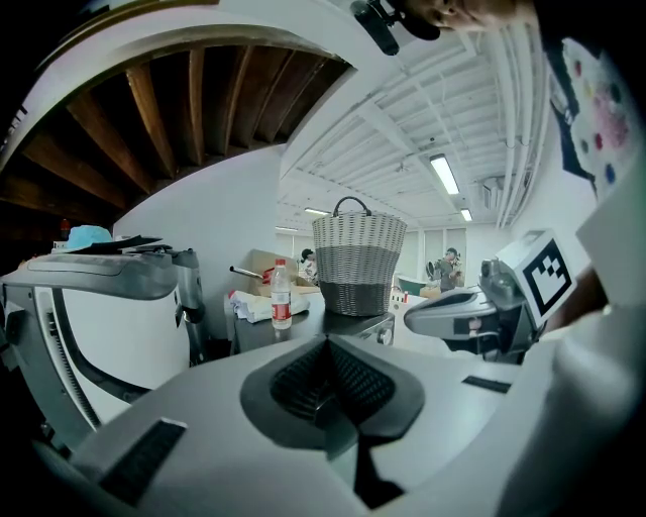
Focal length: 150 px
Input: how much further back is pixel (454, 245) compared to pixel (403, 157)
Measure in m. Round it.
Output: 2.6 m
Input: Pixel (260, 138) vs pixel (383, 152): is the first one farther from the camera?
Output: no
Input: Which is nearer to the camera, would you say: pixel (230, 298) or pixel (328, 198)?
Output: pixel (230, 298)
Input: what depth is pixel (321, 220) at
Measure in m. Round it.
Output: 0.6 m
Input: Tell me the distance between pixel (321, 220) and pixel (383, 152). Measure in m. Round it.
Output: 2.0 m
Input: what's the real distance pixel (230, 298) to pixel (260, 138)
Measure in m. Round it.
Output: 1.8 m
